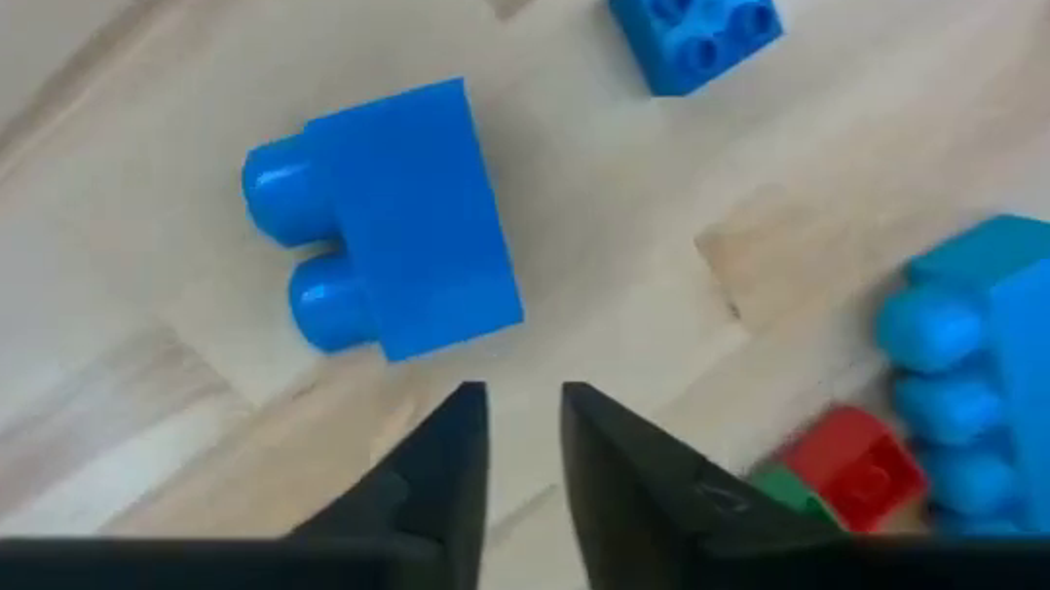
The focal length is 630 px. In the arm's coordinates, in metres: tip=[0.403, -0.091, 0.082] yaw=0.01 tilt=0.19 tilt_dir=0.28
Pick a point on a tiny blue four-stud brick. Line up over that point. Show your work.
Tiny blue four-stud brick: pixel (694, 12)
Going straight down, the gripper lands at: (472, 312)
Gap right in the picture ≈ 0.059 m
Gap up in the picture ≈ 0.072 m
Picture right, in the arm's axes = (cos(yaw), sin(yaw)) = (cos(0.01), sin(0.01)) = (1.000, 0.010)
Picture up, in the arm's axes = (-sin(yaw), cos(yaw)) = (-0.010, 1.000)
Move = gap right * picture right + gap up * picture up = 0.059 * (1.000, 0.010) + 0.072 * (-0.010, 1.000) = (0.058, 0.073) m
New position = tip + move = (0.403, -0.091) + (0.058, 0.073) = (0.461, -0.018) m
Length of the move = sqrt(0.058^2 + 0.073^2) = 0.093 m
Lined up to begin with (within 0.02 m)? 0.093 >= 0.02, so no
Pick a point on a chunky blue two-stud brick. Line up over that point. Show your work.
Chunky blue two-stud brick: pixel (390, 248)
Going straight down, the gripper lands at: (472, 312)
Gap right in the picture ≈ -0.020 m
Gap up in the picture ≈ 0.017 m
Picture right, in the arm's axes = (cos(yaw), sin(yaw)) = (cos(0.01), sin(0.01)) = (1.000, 0.010)
Picture up, in the arm's axes = (-sin(yaw), cos(yaw)) = (-0.010, 1.000)
Move = gap right * picture right + gap up * picture up = -0.020 * (1.000, 0.010) + 0.017 * (-0.010, 1.000) = (-0.020, 0.017) m
New position = tip + move = (0.403, -0.091) + (-0.020, 0.017) = (0.383, -0.074) m
Length of the move = sqrt((-0.020)^2 + 0.017^2) = 0.026 m
Lined up to begin with (within 0.02 m)? 0.026 >= 0.02, so no
